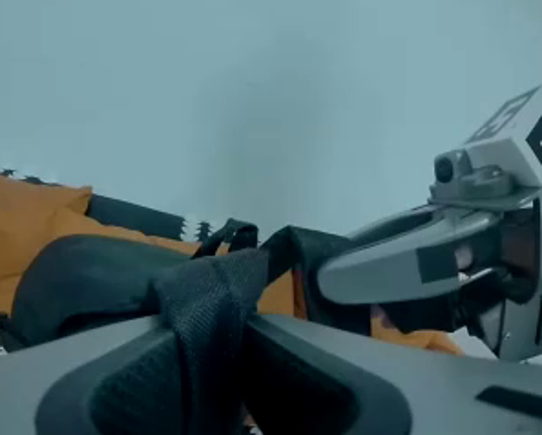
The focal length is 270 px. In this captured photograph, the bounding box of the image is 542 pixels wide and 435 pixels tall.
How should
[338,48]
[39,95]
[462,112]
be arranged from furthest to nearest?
[462,112], [338,48], [39,95]

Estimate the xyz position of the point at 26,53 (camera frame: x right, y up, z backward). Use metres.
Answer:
(-0.610, 0.408, -0.457)

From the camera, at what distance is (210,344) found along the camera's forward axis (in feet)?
0.310

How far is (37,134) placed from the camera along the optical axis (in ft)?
1.781

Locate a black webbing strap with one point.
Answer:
(212, 309)

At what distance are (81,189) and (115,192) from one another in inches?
5.28

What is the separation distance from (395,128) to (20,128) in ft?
3.521

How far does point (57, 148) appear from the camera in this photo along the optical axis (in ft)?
1.881

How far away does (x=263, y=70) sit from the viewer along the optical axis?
0.644 m

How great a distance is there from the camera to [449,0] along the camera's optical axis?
0.707 meters

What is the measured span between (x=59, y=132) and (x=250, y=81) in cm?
52.2

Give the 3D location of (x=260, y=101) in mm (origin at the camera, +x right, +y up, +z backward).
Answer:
(-22, 296, -670)

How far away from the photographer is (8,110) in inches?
19.42

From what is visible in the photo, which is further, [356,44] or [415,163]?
[415,163]

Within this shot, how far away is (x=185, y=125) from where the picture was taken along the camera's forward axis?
0.644m

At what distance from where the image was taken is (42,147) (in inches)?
22.02

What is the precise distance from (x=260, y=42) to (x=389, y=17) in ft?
1.351

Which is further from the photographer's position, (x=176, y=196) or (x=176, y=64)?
(x=176, y=196)
